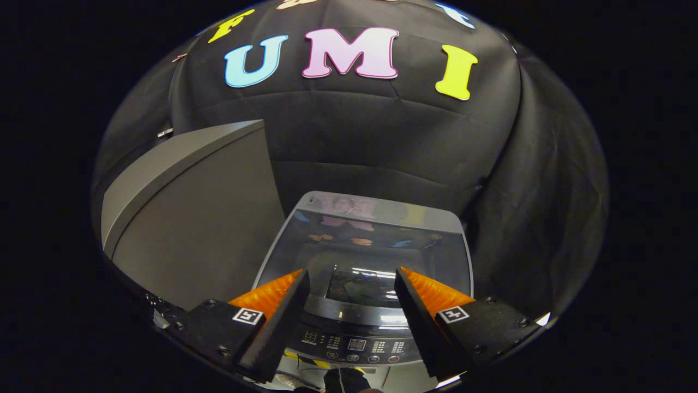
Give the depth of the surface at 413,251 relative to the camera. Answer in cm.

The surface at 413,251 sits about 33.7 cm away.

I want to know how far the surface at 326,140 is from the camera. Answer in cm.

It's roughly 67.6 cm from the lens.

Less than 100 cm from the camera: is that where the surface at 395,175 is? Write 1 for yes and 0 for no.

1

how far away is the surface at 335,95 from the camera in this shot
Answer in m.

Roughly 0.542 m from the viewpoint.

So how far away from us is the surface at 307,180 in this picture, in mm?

Around 817 mm.

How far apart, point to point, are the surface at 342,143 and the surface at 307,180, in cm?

Around 26.5 cm.

